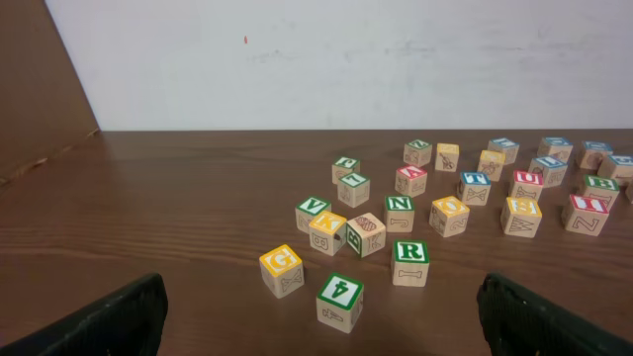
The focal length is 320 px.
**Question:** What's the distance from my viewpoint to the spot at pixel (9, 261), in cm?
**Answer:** About 35.2 centimetres.

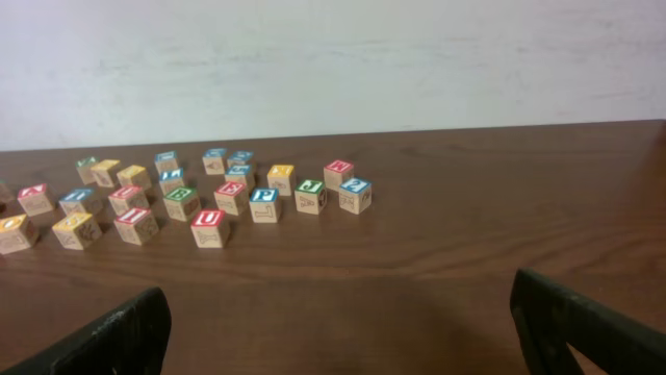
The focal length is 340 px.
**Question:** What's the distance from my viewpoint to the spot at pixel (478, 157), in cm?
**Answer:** About 51.3 centimetres.

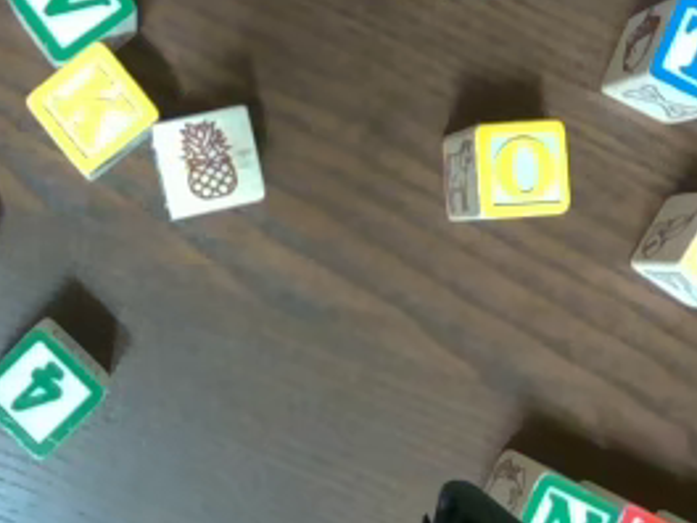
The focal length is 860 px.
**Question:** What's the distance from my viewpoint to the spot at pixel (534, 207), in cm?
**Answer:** About 28.6 centimetres.

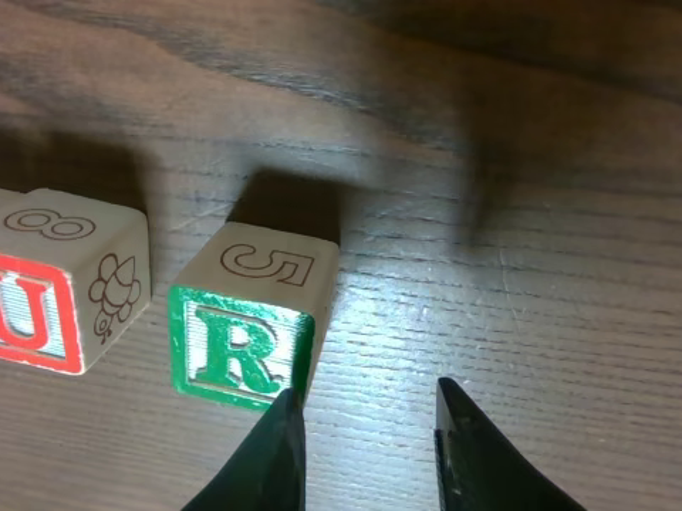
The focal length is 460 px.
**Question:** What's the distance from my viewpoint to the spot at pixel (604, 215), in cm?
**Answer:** About 10.0 centimetres.

